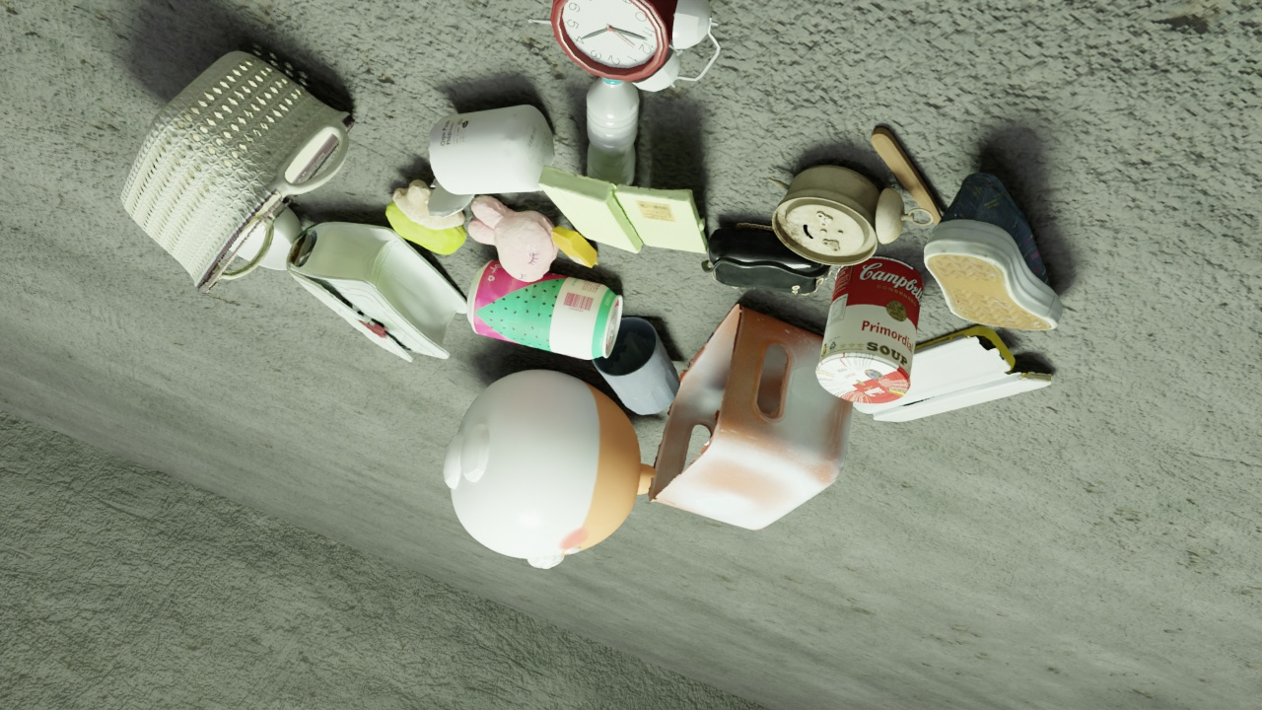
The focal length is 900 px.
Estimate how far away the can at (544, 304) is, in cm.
104.3
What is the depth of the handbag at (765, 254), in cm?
88.9
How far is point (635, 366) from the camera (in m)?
1.079
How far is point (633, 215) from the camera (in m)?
0.830
